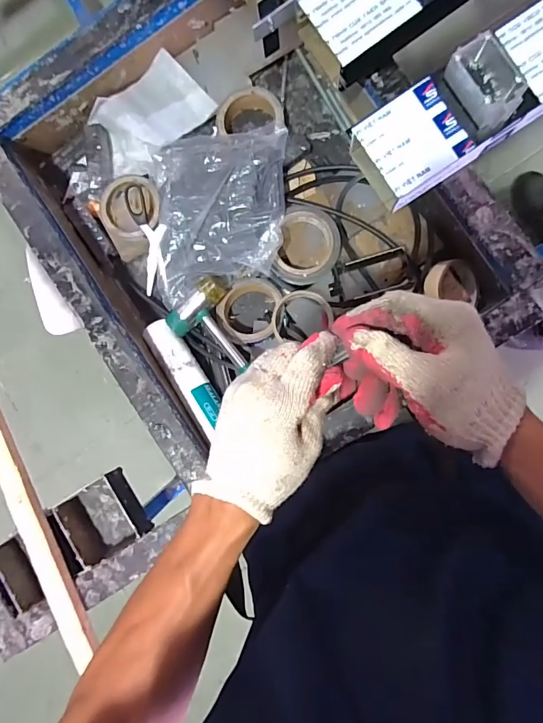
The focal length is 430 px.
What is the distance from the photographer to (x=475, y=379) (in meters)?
0.287

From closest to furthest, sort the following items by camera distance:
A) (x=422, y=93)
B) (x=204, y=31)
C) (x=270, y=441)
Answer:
(x=270, y=441), (x=422, y=93), (x=204, y=31)

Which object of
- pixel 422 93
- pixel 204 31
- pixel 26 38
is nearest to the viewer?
pixel 422 93

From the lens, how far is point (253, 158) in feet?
1.967

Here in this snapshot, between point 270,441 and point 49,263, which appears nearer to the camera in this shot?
point 270,441

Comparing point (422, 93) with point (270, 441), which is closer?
point (270, 441)

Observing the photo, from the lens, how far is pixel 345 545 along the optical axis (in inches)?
13.07

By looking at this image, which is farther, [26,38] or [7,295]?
[26,38]

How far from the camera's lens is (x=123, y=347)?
1.894ft

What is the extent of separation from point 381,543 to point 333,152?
57.2 cm

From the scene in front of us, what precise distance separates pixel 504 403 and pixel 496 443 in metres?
0.029

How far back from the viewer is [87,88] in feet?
2.074

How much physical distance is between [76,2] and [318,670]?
67.82 inches

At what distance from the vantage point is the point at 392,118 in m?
0.498

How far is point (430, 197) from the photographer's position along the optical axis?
60.5cm

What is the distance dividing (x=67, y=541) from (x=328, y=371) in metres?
0.467

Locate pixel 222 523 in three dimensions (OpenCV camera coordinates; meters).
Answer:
(-0.036, 0.121, 0.323)

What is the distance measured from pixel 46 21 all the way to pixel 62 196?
1.297 meters

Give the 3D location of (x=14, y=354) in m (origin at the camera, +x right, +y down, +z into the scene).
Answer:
(-0.828, -0.023, 1.396)

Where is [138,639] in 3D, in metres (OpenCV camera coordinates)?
(-0.099, 0.207, 0.322)

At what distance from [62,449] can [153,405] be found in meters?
1.018

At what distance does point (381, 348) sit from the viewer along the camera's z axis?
1.008ft

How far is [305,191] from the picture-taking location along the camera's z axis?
652mm
